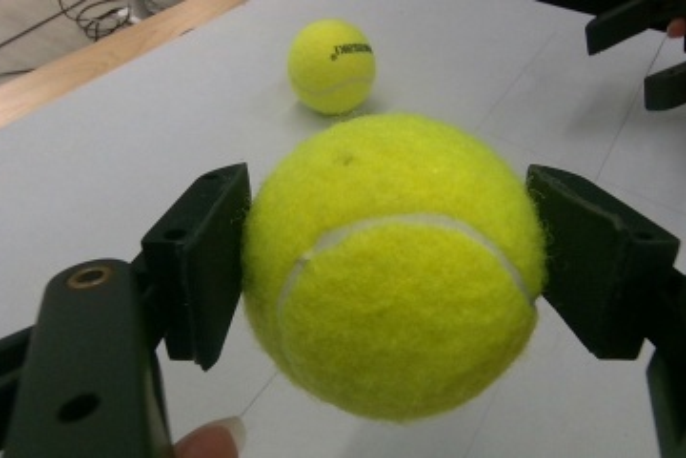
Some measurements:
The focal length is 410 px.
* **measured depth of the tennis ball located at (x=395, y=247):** 7cm
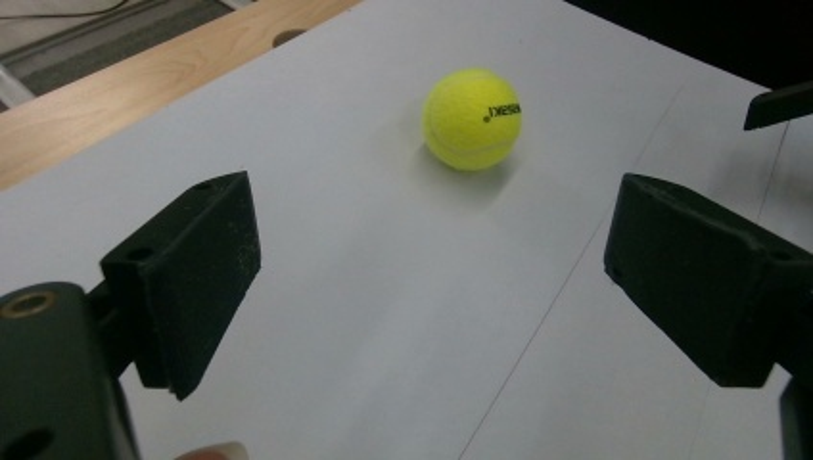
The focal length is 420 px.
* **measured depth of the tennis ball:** 25cm
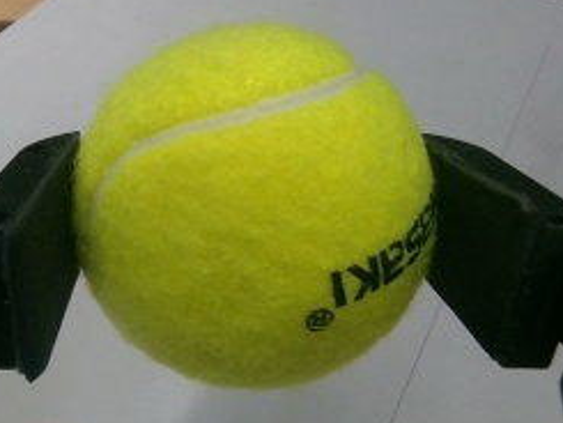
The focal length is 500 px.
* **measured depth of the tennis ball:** 8cm
